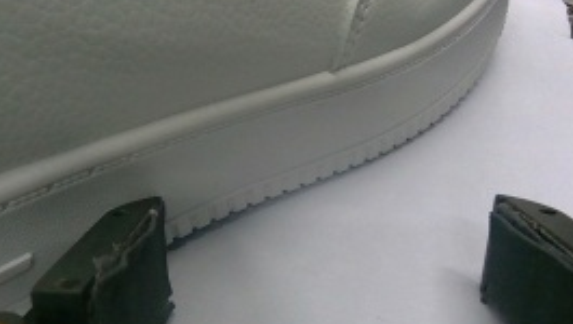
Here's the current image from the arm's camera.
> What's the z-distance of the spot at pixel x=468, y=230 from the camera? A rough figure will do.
119 millimeters
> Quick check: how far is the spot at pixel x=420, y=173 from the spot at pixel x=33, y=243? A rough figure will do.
98 millimeters
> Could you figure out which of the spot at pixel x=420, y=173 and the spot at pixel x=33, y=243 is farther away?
the spot at pixel x=420, y=173
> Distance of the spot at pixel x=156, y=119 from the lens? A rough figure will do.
92 millimeters
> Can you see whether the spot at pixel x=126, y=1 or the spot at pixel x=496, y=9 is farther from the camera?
the spot at pixel x=496, y=9
